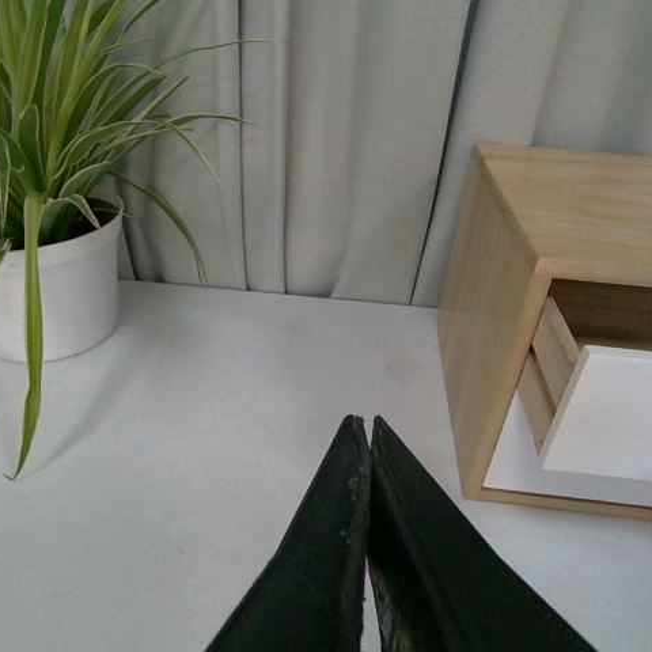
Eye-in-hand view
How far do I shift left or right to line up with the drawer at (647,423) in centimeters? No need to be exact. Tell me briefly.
16 cm right, roughly.
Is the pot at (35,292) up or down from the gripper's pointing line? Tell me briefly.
Move the gripper down.
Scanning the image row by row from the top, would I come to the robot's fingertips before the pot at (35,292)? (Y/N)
N.
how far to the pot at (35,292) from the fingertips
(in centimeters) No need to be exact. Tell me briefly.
It's 36 cm.
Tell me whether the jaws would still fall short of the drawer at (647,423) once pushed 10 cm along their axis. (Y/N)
Y
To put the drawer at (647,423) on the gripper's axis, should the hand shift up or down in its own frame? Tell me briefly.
Shift down.
